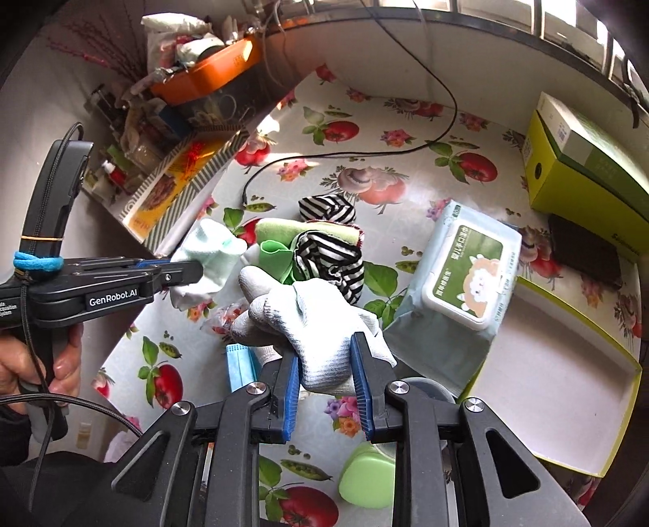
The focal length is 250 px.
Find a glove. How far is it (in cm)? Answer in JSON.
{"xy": [309, 317], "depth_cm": 11.1}
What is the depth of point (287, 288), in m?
0.12
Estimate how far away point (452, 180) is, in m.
0.30
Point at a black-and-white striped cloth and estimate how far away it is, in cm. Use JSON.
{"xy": [321, 255], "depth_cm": 23.7}
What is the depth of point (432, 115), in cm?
37.5
